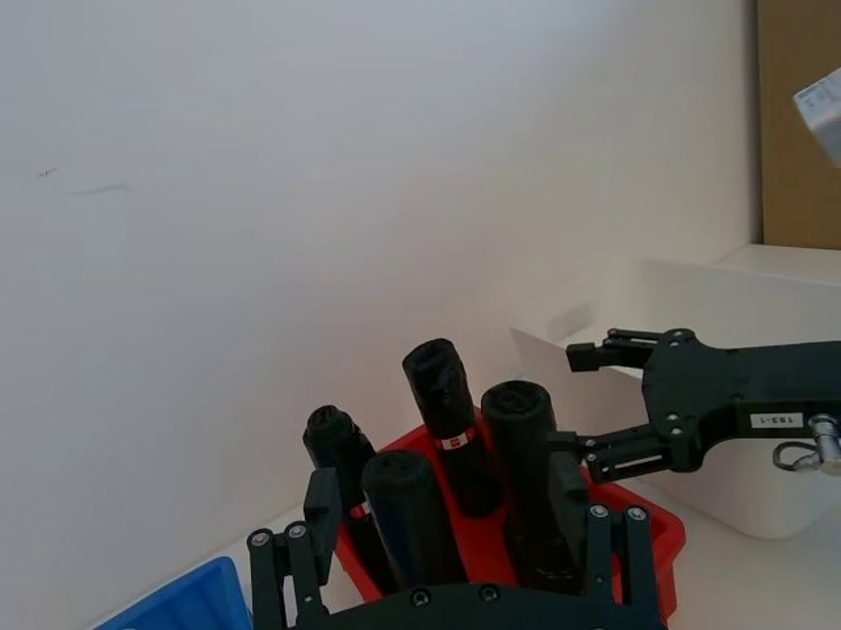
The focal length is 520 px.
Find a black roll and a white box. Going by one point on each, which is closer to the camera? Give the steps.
Black roll: pixel (401, 486), depth ≈ 27.4 cm
White box: pixel (733, 309), depth ≈ 50.5 cm
Compare the depths: 27.4 < 50.5
Closer to the camera: black roll
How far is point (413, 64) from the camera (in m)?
0.520
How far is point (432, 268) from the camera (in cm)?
57.2
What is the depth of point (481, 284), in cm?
60.8
